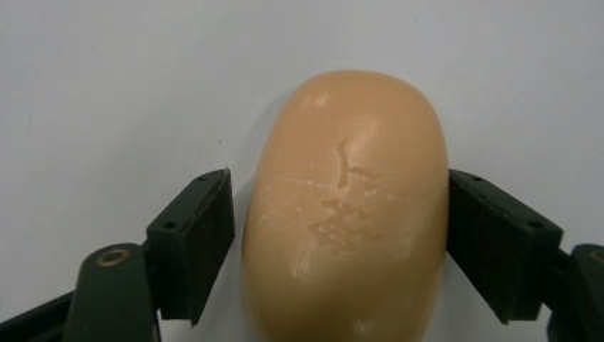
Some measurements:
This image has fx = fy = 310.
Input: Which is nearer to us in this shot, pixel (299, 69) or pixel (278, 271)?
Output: pixel (278, 271)
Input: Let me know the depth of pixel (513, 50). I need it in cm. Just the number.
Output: 12.1
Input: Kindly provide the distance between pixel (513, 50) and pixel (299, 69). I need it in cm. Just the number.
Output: 8.5
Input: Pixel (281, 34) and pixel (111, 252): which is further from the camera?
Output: pixel (281, 34)
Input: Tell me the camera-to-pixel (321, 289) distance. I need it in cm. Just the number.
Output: 6.7
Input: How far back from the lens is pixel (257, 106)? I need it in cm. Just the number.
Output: 12.2
